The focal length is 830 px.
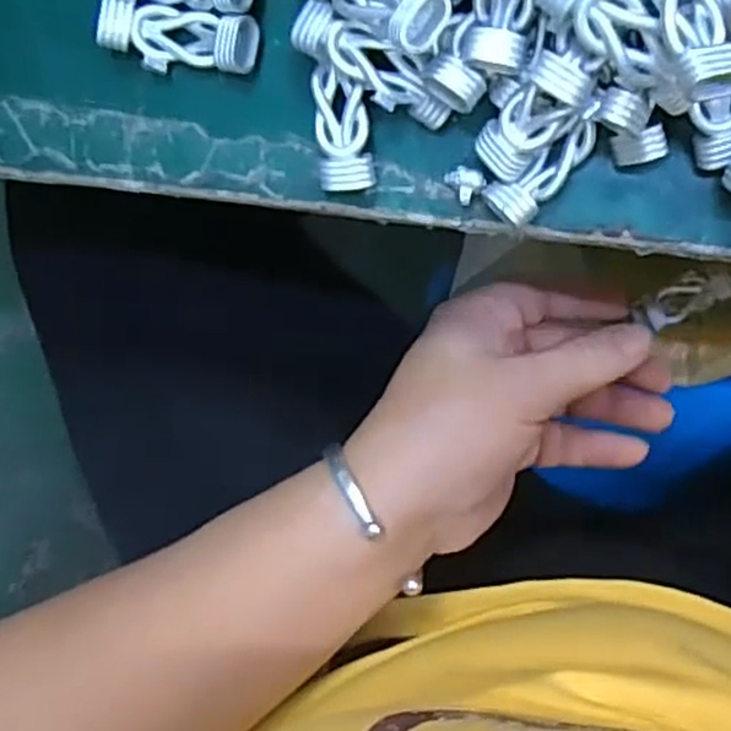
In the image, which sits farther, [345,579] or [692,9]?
[345,579]

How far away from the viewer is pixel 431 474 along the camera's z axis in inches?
10.53

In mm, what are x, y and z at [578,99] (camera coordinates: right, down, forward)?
(51, -64, 190)

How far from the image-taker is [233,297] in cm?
51.5

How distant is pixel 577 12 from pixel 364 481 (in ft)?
0.51

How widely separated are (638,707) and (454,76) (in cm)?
18.0

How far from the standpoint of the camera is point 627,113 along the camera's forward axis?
0.19 meters

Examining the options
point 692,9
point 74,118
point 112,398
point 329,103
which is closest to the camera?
point 692,9

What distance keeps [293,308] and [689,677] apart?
0.35 metres

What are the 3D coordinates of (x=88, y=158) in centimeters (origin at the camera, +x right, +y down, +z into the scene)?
(-7.9, -6.2, 25.7)

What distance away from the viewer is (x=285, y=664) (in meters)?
0.28

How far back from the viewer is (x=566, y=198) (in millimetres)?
222

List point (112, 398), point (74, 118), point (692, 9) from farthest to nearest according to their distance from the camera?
point (112, 398) → point (74, 118) → point (692, 9)

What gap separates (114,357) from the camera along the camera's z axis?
18.27 inches

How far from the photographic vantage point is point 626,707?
0.764ft

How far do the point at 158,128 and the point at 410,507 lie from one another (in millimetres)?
138

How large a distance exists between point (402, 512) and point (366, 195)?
0.10 m

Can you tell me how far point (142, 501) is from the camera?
48.2 cm

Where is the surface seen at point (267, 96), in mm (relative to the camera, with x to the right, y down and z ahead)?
(-27, -78, 242)

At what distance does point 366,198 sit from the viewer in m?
0.24

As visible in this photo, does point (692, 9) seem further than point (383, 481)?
No

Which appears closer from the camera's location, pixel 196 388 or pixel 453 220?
pixel 453 220

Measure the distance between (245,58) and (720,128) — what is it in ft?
0.43
